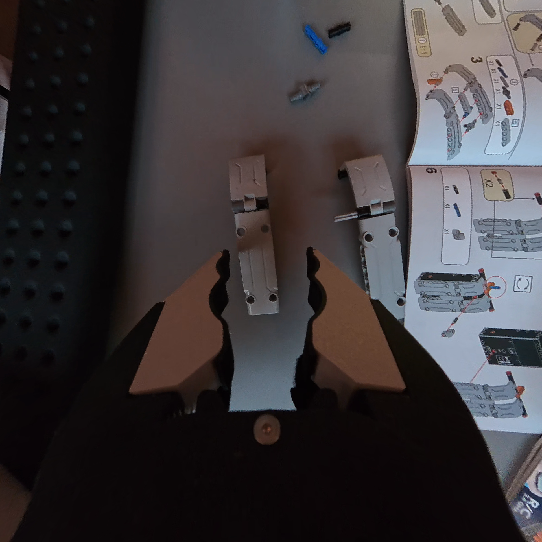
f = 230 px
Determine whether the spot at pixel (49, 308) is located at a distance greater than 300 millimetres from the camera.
no
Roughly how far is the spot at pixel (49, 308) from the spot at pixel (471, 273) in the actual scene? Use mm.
296 millimetres
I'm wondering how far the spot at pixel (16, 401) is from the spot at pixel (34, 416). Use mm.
17 millimetres
